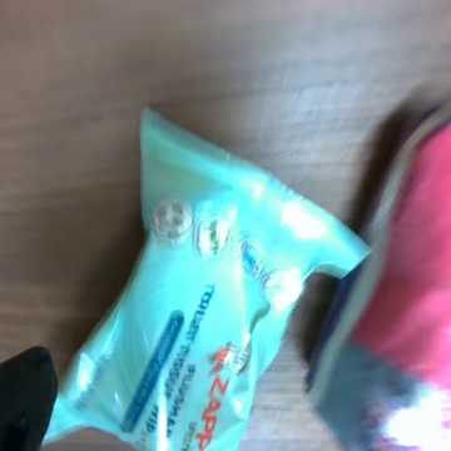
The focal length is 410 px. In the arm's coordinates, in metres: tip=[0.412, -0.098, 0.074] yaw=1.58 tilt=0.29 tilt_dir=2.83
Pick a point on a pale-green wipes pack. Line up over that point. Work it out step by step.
Pale-green wipes pack: pixel (169, 363)
Going straight down, the gripper lands at: (246, 298)
Gap right in the picture ≈ -0.026 m
Gap up in the picture ≈ -0.023 m
Picture right, in the arm's axes = (cos(yaw), sin(yaw)) = (cos(1.58), sin(1.58)) = (-0.009, 1.000)
Picture up, in the arm's axes = (-sin(yaw), cos(yaw)) = (-1.000, -0.009)
Move = gap right × picture right + gap up × picture up = -0.026 × (-0.009, 1.000) + (-0.023) × (-1.000, -0.009) = (0.023, -0.026) m
Goal = tip + move = (0.412, -0.098) + (0.023, -0.026) = (0.435, -0.124) m
Distance to move = √(0.023² + (-0.026)²) = 0.035 m
Lined up before moving (within 0.02 m)? 0.035 ≥ 0.02, so no
